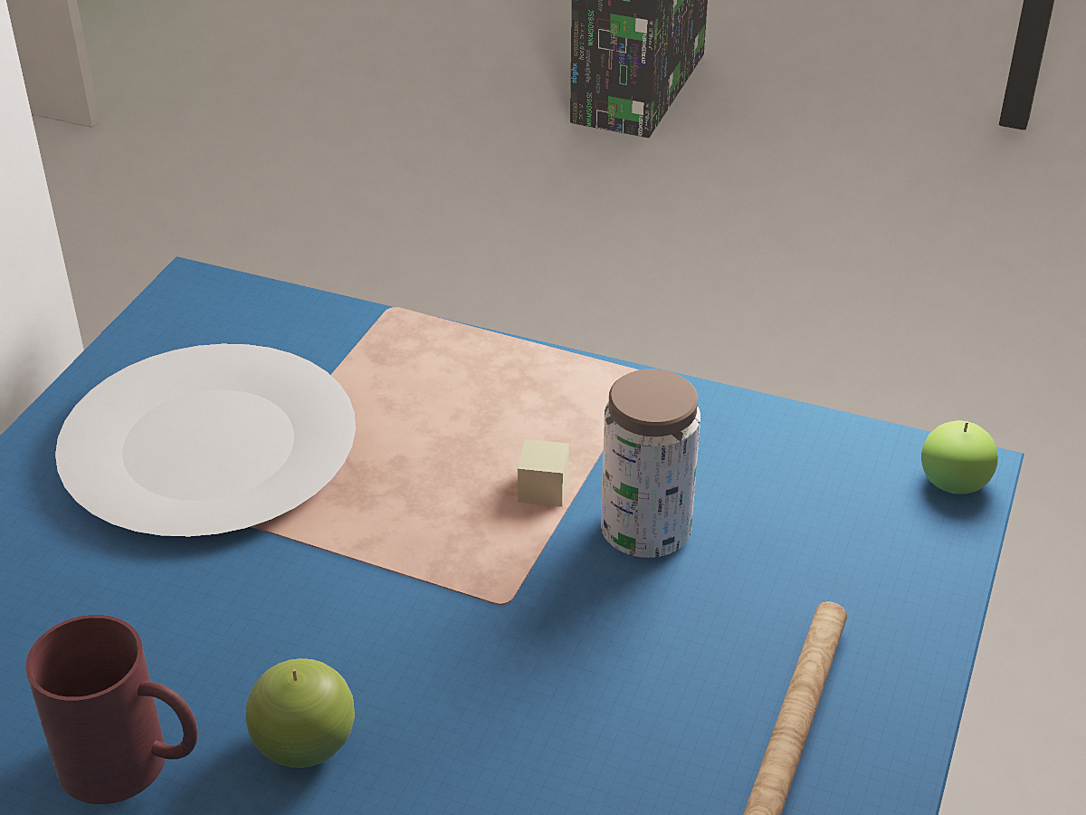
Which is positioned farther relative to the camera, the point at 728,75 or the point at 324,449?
the point at 728,75

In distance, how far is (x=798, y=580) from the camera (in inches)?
52.67

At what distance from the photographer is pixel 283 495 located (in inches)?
54.94

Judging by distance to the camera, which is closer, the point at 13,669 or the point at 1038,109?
the point at 13,669

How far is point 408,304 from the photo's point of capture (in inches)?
117.72

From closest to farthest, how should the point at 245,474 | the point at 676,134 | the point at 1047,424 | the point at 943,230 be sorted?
the point at 245,474 < the point at 1047,424 < the point at 943,230 < the point at 676,134

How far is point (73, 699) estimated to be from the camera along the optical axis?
1.096 metres

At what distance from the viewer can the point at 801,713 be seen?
1.199 metres

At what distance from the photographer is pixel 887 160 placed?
3.380 metres

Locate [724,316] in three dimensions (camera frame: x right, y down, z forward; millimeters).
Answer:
(327, -164, 2963)

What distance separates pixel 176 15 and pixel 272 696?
3033mm

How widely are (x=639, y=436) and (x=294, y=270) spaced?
6.230 feet

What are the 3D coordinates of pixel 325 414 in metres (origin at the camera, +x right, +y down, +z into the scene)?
(-0.196, 0.006, 1.480)

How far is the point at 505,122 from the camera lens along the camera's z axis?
3500mm

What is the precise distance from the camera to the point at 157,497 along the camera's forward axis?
1404 mm

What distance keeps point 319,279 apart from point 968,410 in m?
1.194

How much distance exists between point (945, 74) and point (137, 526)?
2.745 metres

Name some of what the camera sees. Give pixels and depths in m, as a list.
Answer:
- plate (205, 439): 1.465 m
- jar (650, 463): 1.284 m
